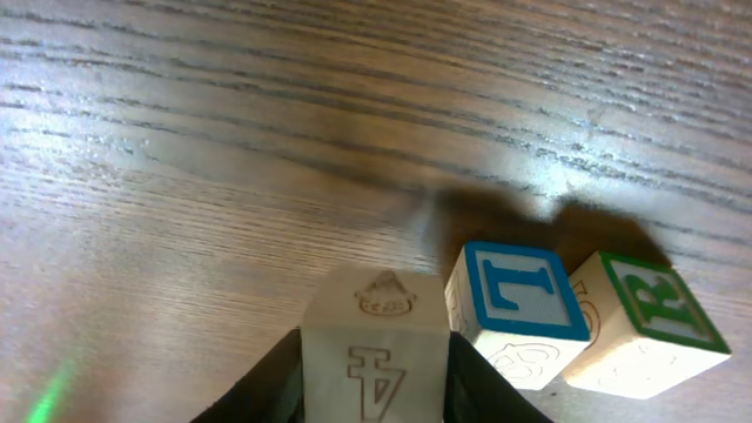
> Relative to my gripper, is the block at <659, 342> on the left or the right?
right
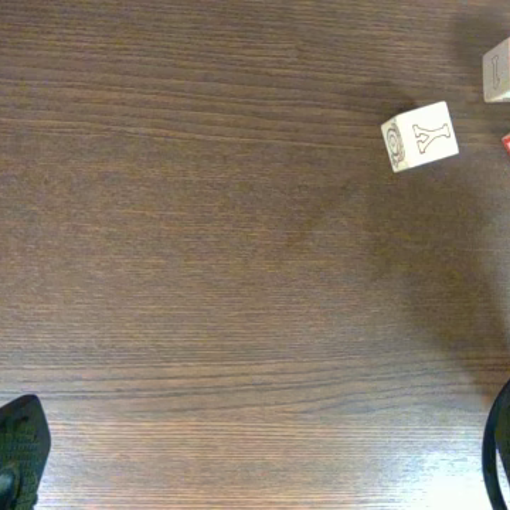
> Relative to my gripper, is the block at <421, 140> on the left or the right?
right
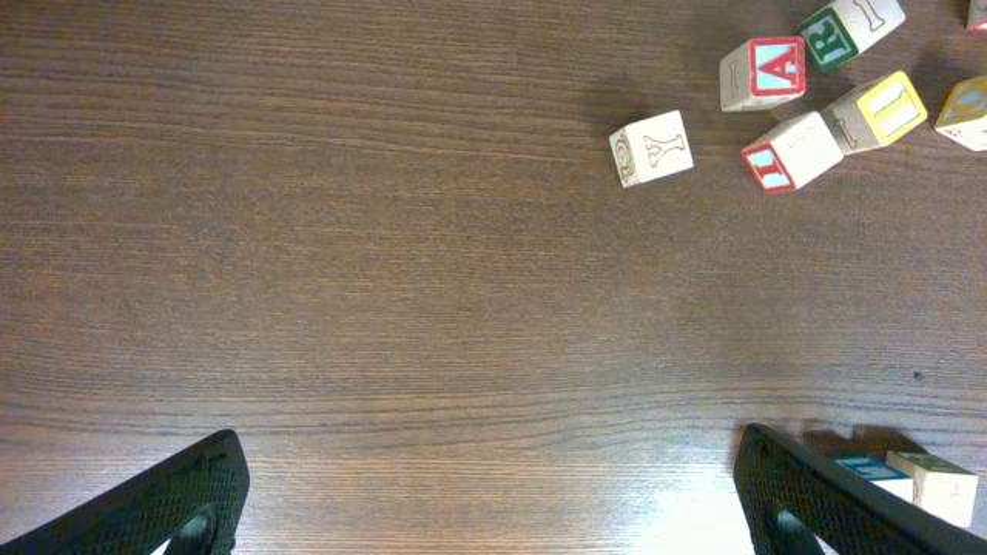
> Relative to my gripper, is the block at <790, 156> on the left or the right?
right
